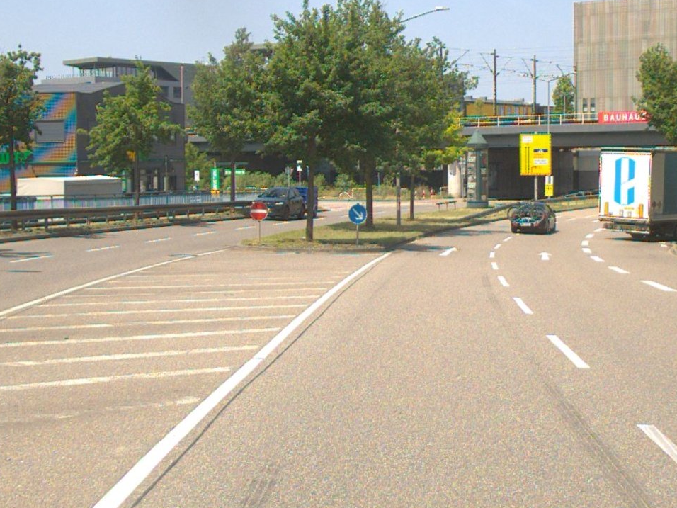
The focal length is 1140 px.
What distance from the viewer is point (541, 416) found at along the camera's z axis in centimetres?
853

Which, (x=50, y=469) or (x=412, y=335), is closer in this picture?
(x=50, y=469)

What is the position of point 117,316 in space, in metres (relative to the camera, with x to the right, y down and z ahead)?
(-2.94, 0.79, 15.54)

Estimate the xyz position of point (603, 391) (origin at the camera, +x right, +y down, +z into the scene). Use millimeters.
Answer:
(2275, 1126, 9745)

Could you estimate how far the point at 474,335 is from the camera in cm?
1404

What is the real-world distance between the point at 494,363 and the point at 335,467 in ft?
15.9

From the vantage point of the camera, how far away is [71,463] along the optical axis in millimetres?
6908

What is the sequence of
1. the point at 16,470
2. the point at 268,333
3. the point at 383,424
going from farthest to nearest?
the point at 268,333 > the point at 383,424 > the point at 16,470

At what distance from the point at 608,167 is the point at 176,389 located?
43052 millimetres

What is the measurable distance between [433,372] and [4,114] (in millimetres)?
30086

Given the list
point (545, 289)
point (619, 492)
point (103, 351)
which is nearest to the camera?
point (619, 492)

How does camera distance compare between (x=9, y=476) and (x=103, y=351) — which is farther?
(x=103, y=351)

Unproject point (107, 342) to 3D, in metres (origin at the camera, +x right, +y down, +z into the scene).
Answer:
(-2.52, 0.92, 12.73)

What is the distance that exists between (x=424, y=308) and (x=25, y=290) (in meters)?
6.72

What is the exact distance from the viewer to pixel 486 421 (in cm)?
831

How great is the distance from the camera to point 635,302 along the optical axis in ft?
64.2

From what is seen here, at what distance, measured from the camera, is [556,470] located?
6793 mm

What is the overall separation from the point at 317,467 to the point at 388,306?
36.1 feet

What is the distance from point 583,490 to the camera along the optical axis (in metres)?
6.37

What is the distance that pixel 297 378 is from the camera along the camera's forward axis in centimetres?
1035

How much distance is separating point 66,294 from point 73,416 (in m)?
10.7

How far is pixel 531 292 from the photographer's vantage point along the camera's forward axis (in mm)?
21086

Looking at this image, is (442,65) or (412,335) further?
(442,65)
